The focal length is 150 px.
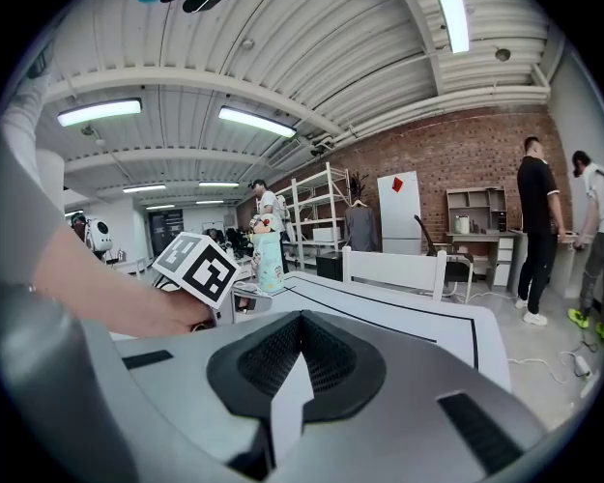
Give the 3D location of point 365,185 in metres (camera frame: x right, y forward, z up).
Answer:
(1.207, 2.531, 1.053)

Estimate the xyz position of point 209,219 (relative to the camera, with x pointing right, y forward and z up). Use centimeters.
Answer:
(-357.0, 503.6, 83.4)

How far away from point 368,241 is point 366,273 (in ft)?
6.11

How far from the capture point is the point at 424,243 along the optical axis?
1.61 m

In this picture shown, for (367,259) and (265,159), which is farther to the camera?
(265,159)

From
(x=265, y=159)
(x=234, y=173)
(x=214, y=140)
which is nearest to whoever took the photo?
(x=214, y=140)

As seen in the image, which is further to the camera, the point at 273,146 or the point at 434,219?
the point at 273,146

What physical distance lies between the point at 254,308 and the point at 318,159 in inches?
145.36

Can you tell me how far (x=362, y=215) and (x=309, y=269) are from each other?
162.8 cm

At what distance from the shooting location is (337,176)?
2692 mm

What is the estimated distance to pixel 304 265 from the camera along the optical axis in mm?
3456

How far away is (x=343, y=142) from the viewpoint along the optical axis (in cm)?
241.9

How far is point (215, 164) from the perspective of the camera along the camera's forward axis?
3.38 metres

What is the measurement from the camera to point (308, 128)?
2.49 metres

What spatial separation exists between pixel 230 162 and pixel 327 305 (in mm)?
4375

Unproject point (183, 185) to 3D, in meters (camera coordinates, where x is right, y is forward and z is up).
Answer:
(-3.857, 3.794, 1.797)

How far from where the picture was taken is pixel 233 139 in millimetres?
2499

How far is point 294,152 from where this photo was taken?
298.1cm

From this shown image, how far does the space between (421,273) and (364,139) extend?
2.96m

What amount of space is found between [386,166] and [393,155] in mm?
242

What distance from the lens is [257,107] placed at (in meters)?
1.75

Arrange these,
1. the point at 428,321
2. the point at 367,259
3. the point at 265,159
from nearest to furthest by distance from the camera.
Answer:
the point at 428,321 → the point at 367,259 → the point at 265,159

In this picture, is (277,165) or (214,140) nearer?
(214,140)
